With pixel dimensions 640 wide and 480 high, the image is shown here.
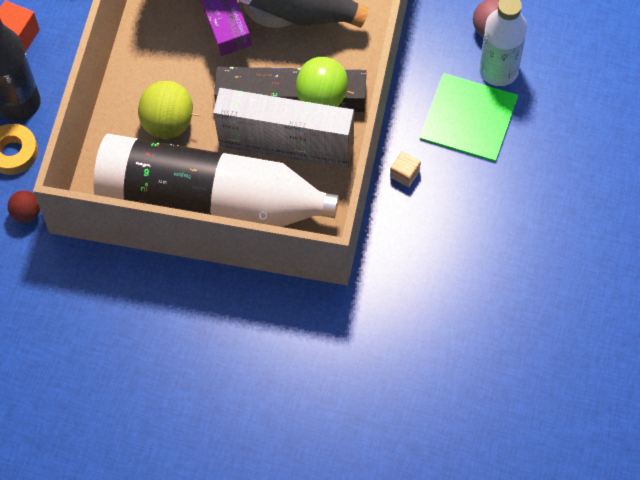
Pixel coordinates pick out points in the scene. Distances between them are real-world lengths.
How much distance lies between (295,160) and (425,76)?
0.22m

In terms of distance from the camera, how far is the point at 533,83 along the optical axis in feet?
6.92

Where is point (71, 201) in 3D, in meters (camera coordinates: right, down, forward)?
(-0.311, -0.048, 1.917)

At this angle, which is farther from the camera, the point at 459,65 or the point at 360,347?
the point at 459,65

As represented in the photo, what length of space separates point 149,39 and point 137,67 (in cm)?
4.8

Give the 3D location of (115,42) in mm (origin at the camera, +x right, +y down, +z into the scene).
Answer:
(-286, -276, 2144)

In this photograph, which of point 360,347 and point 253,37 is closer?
point 360,347

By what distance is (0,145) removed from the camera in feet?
6.78

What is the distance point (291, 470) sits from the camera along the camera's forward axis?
187.5cm

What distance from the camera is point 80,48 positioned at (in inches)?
78.83

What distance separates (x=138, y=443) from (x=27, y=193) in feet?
1.20

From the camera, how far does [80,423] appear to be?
190.5 centimetres

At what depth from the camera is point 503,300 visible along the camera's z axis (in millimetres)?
1969

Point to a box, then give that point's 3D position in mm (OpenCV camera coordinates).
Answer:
(284, 127), at (-46, -145, 1981)

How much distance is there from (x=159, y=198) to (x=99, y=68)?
0.24m

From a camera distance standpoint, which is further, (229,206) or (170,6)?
(170,6)

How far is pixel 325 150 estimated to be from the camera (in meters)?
2.02

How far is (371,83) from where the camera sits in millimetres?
2109
